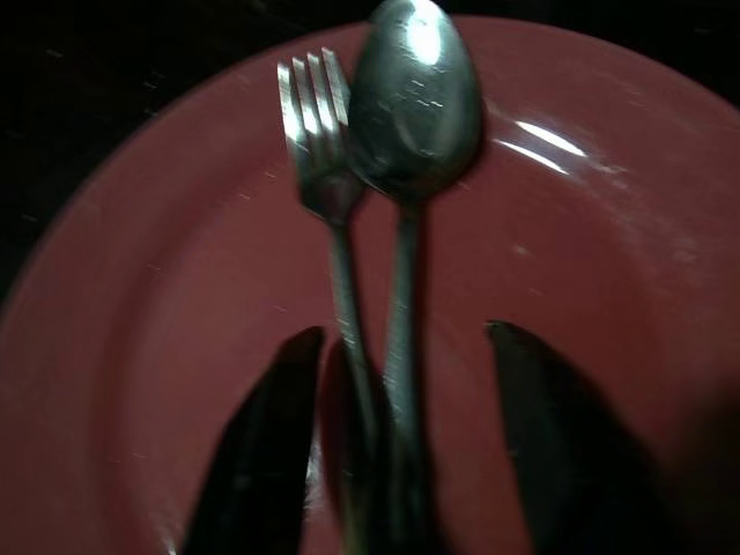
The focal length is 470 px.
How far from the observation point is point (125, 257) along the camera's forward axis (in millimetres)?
134

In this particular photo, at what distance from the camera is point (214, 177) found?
14.4 cm

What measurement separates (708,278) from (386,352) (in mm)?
77

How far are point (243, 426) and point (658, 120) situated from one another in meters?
0.12

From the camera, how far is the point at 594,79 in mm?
128

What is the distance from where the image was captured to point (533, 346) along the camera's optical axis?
95 millimetres

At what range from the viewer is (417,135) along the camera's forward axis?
0.421ft

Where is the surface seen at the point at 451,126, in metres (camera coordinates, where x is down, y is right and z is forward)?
(-0.038, 0.022, 0.128)

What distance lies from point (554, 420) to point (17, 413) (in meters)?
0.12

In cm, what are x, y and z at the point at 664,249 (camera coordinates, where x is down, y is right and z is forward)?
(-0.4, 7.2, 11.4)

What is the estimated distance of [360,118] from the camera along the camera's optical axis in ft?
0.43

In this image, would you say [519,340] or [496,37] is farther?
[496,37]

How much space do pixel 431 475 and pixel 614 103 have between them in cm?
10.6

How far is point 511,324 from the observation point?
11.5 cm

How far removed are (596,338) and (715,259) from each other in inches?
1.27

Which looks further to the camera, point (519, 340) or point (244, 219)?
point (244, 219)

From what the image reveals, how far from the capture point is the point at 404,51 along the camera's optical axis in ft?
0.42

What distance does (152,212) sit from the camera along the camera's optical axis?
139 millimetres

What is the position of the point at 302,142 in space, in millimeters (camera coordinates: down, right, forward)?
(-36, -20, 137)

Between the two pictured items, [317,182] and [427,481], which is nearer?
[427,481]

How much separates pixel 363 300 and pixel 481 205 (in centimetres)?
4.3
